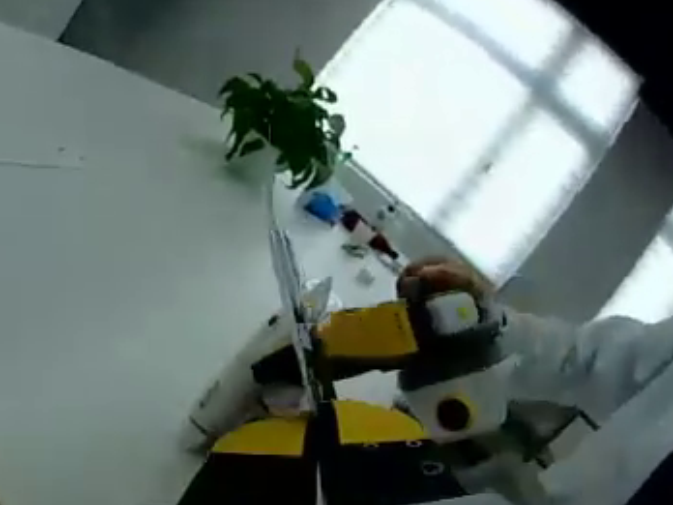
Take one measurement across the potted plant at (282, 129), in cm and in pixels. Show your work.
True size ≈ 31.1 cm
Edges: (266, 79), (300, 184)
Size in pixels = √((300 − 266)² + (184 − 79)²) = 110 px
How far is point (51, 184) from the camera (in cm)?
44.5
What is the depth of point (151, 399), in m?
0.309
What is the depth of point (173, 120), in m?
1.086
